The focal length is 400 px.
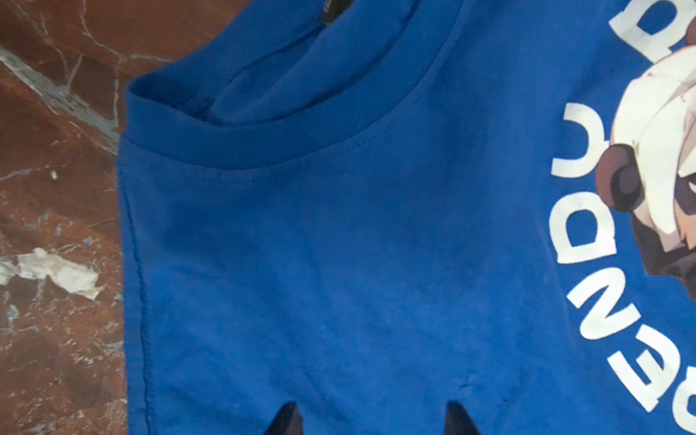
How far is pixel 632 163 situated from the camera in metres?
0.154

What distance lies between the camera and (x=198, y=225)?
0.517ft

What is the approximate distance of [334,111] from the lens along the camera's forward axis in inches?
5.94

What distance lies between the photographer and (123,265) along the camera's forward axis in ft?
0.533

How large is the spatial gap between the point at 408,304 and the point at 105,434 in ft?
0.446

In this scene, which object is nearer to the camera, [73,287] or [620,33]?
[620,33]

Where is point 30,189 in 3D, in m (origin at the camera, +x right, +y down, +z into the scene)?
(-0.124, -0.011, 0.164)

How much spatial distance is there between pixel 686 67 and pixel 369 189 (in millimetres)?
134

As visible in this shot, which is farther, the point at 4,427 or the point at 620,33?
the point at 4,427

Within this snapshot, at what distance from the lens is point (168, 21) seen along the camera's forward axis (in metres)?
0.156

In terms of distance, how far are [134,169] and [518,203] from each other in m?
0.150

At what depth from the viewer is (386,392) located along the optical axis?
0.163 meters

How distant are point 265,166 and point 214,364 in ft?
0.252

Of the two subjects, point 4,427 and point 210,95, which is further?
point 4,427

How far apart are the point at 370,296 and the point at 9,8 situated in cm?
17.2

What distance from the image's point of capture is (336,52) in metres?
0.148

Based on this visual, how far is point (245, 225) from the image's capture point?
157 millimetres

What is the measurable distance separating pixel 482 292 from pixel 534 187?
44 mm

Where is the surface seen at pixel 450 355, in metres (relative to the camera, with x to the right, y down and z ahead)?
(0.042, 0.052, 0.161)

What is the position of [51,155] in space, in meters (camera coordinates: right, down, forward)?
(-0.115, -0.023, 0.162)

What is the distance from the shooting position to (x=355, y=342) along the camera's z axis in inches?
6.31
